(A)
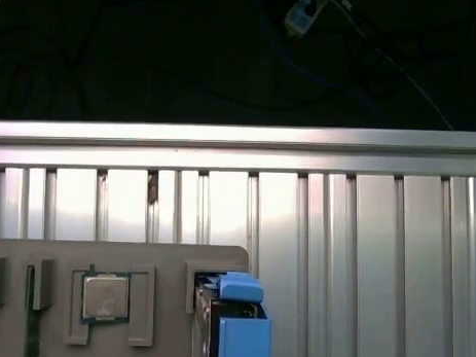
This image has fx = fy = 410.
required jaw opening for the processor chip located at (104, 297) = 3.3 cm
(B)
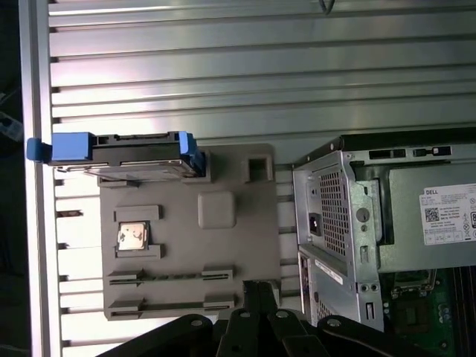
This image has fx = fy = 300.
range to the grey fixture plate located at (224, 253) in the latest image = 36.2 cm
